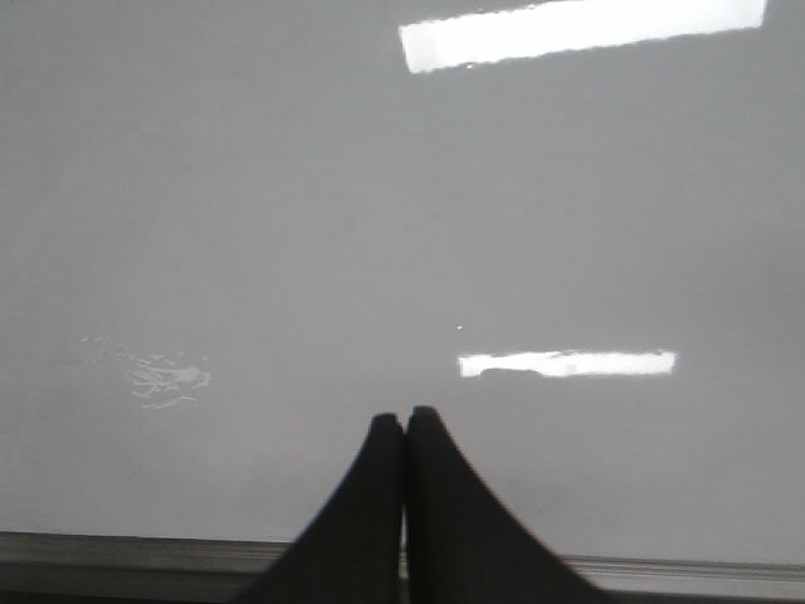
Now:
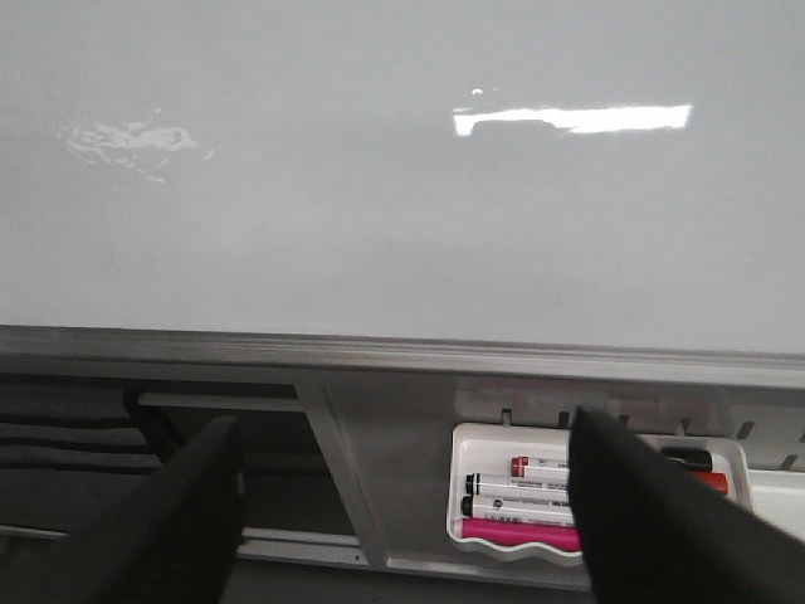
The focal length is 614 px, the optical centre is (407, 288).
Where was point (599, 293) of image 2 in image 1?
[579, 502]
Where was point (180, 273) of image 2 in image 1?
[200, 482]
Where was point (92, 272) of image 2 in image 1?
[121, 481]
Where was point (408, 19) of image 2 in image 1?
[408, 273]
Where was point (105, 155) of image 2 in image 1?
[153, 376]
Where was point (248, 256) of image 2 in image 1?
[264, 465]
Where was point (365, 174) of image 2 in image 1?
[371, 391]
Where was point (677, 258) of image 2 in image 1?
[643, 469]
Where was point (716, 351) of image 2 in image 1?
[693, 561]
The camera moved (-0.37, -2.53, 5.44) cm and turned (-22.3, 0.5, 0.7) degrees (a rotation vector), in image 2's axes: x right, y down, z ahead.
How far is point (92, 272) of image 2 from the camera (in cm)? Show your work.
Match in image 1: (121, 481)
Lens distortion: small
Corrected for the turn = (121, 481) rotated by (22.3, -0.5, -0.7) degrees = (128, 240)
Shift in x = 128 - 92 = 36 px
Pixels from centre = 128 - 407 = -279 px
Depth = (focal length * move right - pixels from centre * move ahead) / shift = (614 * (-0.37) - (-279) * 5.44) / 36 = (-227.18 - (-1517.76)) / 36 = 1290.58 / 36 = 35.8 cm
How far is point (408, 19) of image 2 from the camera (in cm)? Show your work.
Match in image 1: (408, 273)
Lens distortion: small
Corrected for the turn = (408, 273) rotated by (22.3, -0.5, -0.7) degrees = (401, 19)
Shift in x = 401 - 408 = -7 px, too small to triangulate
Depth ≈ 29.7 cm
